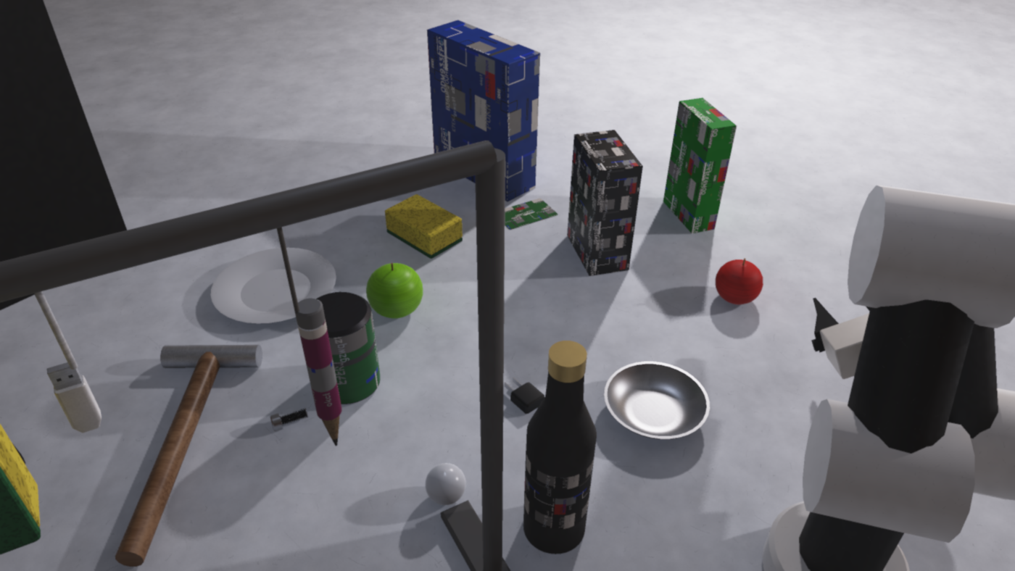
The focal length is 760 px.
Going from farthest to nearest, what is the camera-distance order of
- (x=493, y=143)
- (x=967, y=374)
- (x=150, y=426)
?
(x=493, y=143)
(x=150, y=426)
(x=967, y=374)

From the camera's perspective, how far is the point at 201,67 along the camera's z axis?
159.6cm

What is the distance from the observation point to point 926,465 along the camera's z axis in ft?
1.839

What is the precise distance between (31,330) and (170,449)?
1.074 ft

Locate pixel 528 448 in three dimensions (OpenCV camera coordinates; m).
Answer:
(0.018, 0.140, 0.653)

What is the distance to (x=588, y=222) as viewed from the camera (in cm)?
101.8

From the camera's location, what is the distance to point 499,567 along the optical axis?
677 millimetres

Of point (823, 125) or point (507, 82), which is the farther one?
point (823, 125)

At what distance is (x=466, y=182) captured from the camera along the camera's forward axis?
124.1 cm

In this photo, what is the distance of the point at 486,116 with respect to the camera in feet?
3.748

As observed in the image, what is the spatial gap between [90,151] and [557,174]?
707 mm

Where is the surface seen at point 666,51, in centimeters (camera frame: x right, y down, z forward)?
(35.1, -51.7, 168.6)

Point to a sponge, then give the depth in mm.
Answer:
(423,225), 1073 mm

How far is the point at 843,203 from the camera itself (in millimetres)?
1201

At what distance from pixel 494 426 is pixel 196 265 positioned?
0.672 meters

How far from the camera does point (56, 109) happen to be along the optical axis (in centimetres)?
73.1

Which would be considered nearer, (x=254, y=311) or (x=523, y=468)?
(x=523, y=468)

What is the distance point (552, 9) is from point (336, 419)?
1.624 meters

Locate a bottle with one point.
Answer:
[560, 456]
